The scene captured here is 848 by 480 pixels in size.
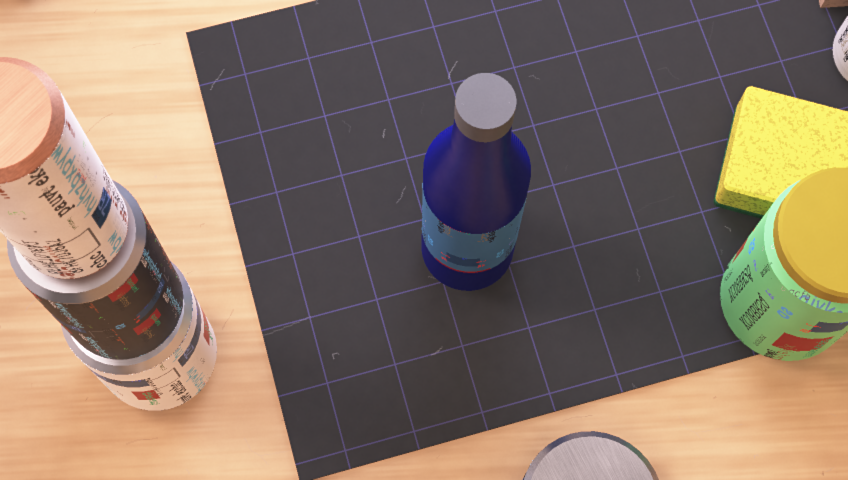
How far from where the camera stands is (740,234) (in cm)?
89.8

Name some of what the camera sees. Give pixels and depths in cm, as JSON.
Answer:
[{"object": "can", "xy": [53, 180], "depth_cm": 54.1}]

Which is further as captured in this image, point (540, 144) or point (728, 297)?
point (540, 144)

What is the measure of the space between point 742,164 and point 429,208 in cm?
22.3

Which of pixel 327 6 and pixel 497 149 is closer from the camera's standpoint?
pixel 497 149

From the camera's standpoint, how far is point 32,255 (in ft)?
2.001

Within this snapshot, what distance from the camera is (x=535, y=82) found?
36.63 inches

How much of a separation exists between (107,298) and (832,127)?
1.587 ft

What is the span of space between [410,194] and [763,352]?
0.247m

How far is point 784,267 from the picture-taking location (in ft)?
2.477

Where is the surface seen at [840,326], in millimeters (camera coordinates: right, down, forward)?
(238, 49, 787)

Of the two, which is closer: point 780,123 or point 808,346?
point 808,346

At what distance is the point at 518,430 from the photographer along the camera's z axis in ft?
2.816

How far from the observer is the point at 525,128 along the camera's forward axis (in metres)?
0.920

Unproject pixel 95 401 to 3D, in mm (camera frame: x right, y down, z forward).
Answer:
(-206, 101, 862)

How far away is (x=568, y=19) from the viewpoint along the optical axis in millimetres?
945

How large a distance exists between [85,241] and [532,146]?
1.266ft

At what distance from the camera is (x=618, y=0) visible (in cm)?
95.0
